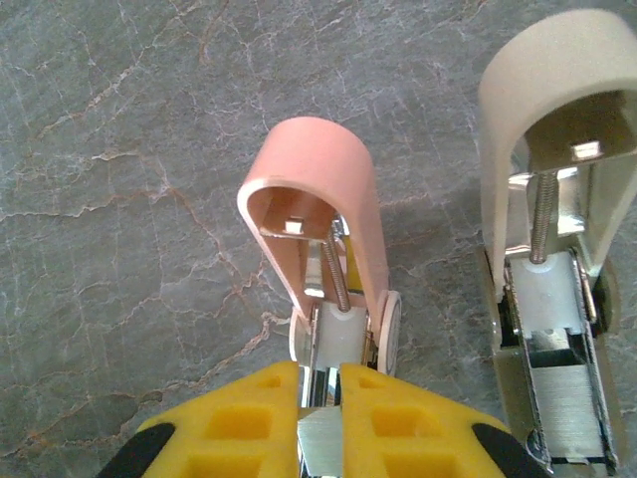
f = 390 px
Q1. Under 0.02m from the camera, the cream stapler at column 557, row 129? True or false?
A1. False

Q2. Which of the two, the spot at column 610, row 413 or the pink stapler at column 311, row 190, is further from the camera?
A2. The spot at column 610, row 413 is the more distant one.

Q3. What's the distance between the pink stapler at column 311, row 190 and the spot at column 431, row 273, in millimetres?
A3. 72mm

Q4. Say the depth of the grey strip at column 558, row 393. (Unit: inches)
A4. About 3.7in from the camera.

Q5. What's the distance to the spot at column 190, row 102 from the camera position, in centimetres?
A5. 15.0cm from the camera.

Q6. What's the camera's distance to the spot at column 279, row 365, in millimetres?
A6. About 86mm.

